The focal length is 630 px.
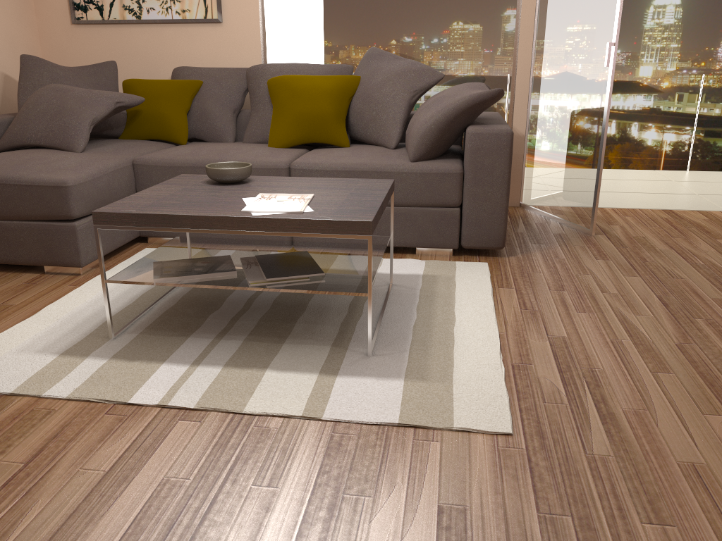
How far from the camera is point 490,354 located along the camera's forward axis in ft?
8.16

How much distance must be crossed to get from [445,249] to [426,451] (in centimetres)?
202

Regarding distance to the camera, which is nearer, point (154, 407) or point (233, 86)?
point (154, 407)

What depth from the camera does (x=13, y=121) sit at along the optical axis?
4.01 meters

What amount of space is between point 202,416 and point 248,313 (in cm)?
88

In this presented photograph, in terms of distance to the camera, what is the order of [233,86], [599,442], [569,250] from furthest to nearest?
1. [233,86]
2. [569,250]
3. [599,442]

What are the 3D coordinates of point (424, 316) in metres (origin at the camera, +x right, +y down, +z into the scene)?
(0.29, 0.21, 2.86)

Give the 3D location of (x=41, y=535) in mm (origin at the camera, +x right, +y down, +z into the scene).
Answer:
(-794, 660, 1556)

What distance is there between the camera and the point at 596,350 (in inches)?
100

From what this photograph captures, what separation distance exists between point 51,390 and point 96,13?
3.89m

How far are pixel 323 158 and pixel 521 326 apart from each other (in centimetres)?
167

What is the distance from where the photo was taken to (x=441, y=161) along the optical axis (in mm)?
3687

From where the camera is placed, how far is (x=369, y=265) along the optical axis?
2354 mm

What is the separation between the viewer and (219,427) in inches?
79.2

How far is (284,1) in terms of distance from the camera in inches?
190

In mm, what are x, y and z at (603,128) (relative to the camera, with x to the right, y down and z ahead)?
(1540, -904, 3976)

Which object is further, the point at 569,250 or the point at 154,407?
the point at 569,250

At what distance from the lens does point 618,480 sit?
175cm

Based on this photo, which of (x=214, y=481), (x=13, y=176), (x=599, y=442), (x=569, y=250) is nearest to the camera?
(x=214, y=481)

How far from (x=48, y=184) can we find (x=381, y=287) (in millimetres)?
1823

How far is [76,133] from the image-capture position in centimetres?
385

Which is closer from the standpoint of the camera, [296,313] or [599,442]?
[599,442]

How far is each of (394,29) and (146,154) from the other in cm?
212
